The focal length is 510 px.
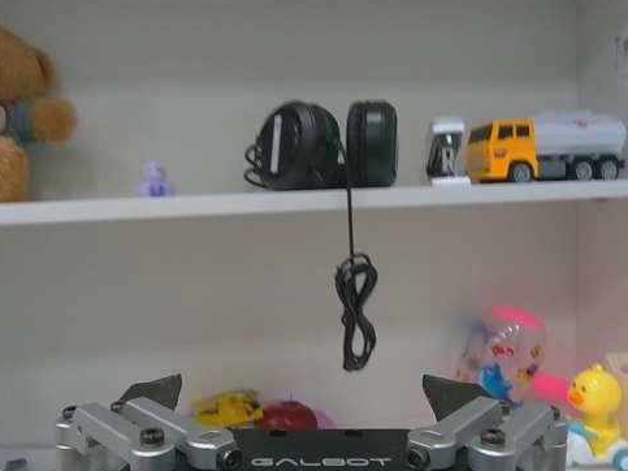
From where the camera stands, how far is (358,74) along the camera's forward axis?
0.754 meters

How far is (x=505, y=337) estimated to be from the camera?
0.731 metres

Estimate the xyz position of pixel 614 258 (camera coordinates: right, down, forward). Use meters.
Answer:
(0.442, 0.035, 0.777)

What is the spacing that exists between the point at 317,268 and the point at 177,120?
0.286 metres

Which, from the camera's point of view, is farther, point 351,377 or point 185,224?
point 351,377

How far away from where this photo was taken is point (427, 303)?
789 mm

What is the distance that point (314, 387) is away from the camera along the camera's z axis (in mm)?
753

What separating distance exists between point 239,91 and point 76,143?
23.2 cm

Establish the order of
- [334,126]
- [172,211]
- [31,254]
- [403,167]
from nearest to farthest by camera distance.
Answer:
[172,211]
[334,126]
[31,254]
[403,167]

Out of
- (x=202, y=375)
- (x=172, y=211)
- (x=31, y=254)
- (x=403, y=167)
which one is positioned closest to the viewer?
(x=172, y=211)

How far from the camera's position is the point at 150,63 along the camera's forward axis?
68.3cm

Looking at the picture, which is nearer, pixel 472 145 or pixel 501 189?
pixel 501 189

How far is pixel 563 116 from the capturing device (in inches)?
27.60

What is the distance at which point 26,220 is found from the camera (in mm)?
438

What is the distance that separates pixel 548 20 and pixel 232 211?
635 mm

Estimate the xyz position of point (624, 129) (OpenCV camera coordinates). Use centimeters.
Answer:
(40.3, -13.7, 69.8)

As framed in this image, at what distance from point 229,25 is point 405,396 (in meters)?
0.601

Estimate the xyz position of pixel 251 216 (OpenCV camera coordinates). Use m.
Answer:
(-0.089, -0.026, 0.721)

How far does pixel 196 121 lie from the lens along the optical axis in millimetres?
701

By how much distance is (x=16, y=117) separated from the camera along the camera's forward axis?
1.886ft

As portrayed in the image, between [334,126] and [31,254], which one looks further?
[31,254]

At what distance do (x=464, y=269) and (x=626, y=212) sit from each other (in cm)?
23.4
